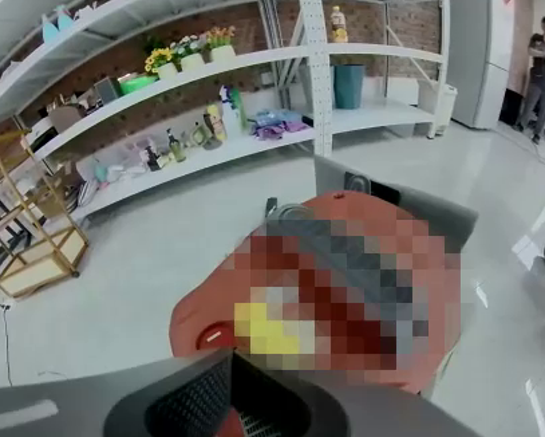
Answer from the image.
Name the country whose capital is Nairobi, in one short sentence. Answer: Nairobi is the capital of Kenya.
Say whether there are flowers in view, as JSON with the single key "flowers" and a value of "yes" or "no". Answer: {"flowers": "yes"}
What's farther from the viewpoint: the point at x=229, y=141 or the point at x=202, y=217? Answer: The point at x=229, y=141.
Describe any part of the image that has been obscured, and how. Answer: The middle is heavily pixelated
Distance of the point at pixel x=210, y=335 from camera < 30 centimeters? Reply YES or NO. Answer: YES.
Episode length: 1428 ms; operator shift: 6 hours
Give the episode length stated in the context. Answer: 1428 ms
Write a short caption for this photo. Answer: Robot gripper camera view of a room with shelves
